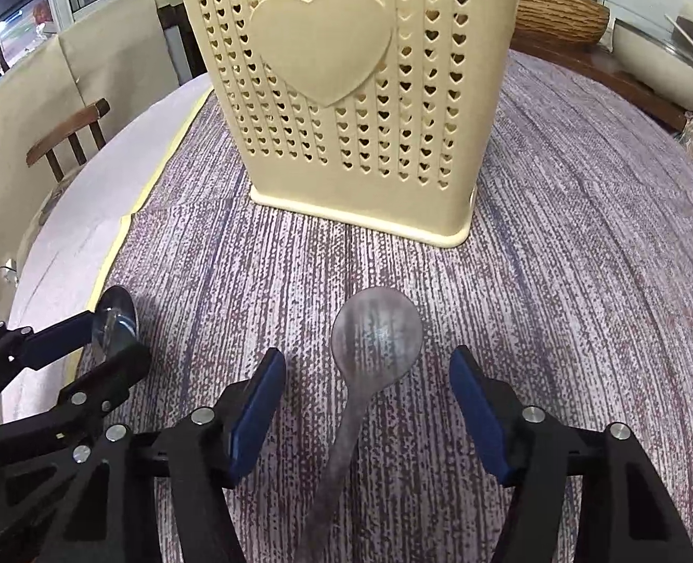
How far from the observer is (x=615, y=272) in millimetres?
133

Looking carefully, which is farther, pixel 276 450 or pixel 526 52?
pixel 526 52

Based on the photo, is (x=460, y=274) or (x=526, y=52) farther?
(x=526, y=52)

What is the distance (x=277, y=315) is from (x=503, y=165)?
0.174 metres

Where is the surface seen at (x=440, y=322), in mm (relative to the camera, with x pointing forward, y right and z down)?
(133, 40, 18)

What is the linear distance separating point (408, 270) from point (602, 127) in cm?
29.2

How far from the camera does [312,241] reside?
0.165 metres

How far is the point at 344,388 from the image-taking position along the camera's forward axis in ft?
0.399

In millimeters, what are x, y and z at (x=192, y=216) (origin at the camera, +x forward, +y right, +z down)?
(190, -101, -42)

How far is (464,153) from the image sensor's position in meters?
0.111

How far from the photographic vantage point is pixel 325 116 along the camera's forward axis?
120mm

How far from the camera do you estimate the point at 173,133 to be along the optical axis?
10.59 inches

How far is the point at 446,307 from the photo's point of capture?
0.137 metres

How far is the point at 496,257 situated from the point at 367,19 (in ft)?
0.406

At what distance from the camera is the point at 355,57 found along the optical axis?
9.2 cm

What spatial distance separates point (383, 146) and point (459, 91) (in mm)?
43

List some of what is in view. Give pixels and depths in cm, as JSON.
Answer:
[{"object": "matte spoon", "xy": [374, 337], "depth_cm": 12.8}, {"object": "table", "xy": [575, 270], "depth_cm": 13.9}, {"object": "pale spoon", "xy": [367, 365], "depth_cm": 12.3}]

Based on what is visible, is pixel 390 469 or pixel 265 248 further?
pixel 265 248
